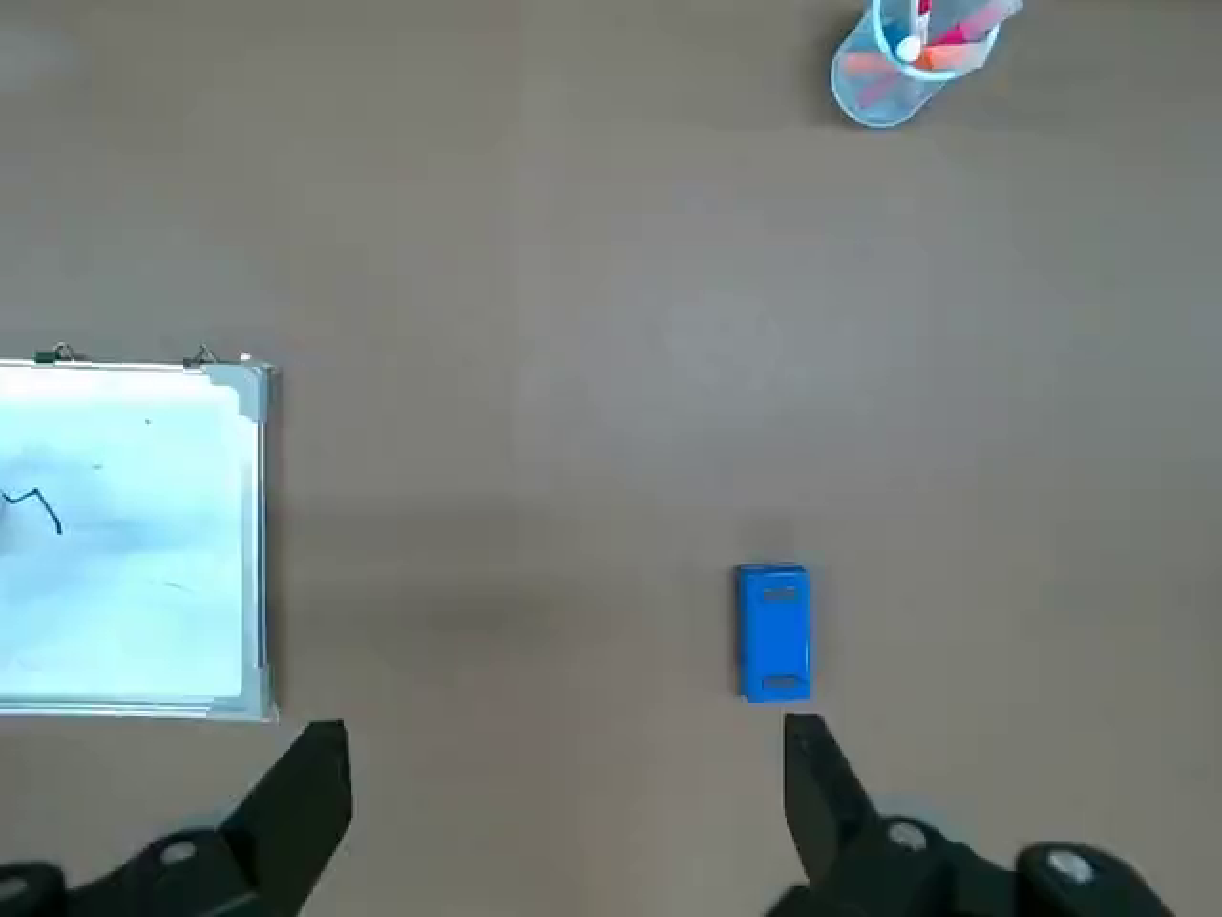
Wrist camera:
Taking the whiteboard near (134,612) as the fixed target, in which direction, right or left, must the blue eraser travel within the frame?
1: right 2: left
2: left
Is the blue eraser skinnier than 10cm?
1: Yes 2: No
1: Yes
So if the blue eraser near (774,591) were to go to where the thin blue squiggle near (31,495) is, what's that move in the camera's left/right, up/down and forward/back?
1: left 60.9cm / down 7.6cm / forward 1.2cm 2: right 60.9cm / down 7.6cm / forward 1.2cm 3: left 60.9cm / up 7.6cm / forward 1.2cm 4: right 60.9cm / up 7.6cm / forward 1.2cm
3: left 60.9cm / up 7.6cm / forward 1.2cm
